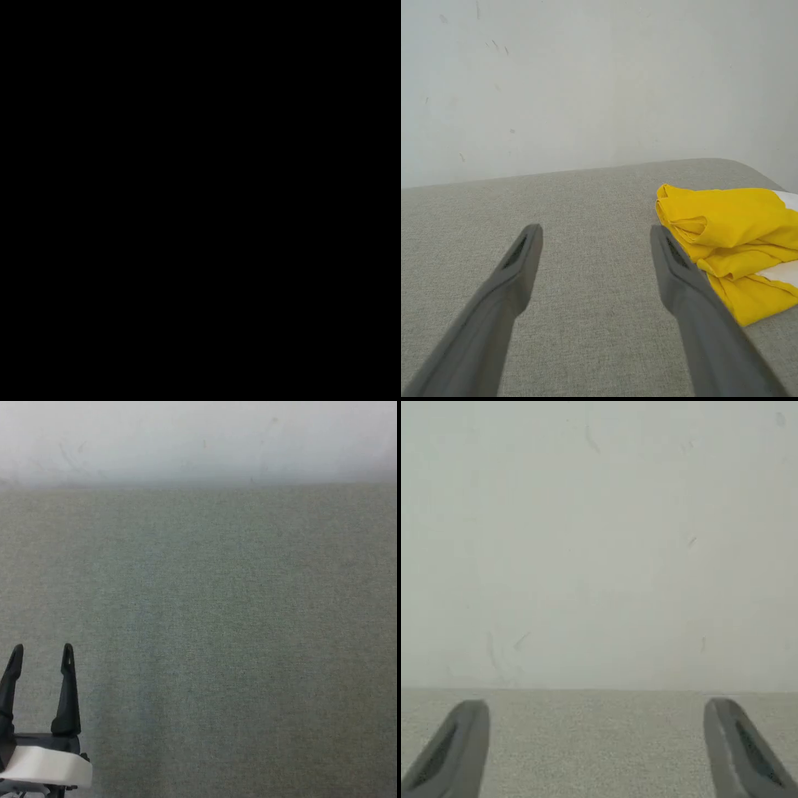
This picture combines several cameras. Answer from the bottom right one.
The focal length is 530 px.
Query: Q: distance between the spot at pixel x=475, y=594 and the spot at pixel x=730, y=412, in m?
Result: 0.349 m
Query: What is the distance between the camera and the spot at pixel x=475, y=594, in m?
Result: Its depth is about 0.633 m.
Query: What depth would a depth sensor at the camera report for the spot at pixel x=637, y=604, in m?
Result: Close to 0.641 m.
Query: I'd like the distance from the camera to the spot at pixel x=584, y=750. Measure in m.
Result: 0.389 m or so.
Query: The spot at pixel x=418, y=456 and the spot at pixel x=637, y=604: distance, in m?
Result: Estimated: 0.291 m.
Query: What's the length of the vector from the spot at pixel x=584, y=750 to the spot at pixel x=550, y=778, in m?
Result: Looks like 0.040 m.
Query: Distance of the spot at pixel x=418, y=456 from the lens, in m?
Result: Maybe 0.585 m.
